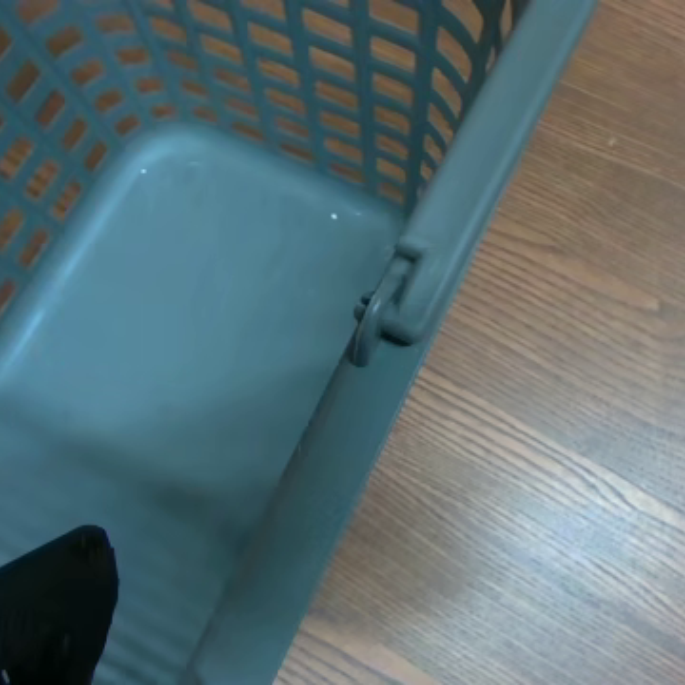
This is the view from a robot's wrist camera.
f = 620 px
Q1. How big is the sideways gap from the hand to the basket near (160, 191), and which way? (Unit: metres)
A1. left by 0.186 metres

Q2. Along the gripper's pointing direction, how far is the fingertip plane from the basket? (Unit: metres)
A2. ~0.351 metres

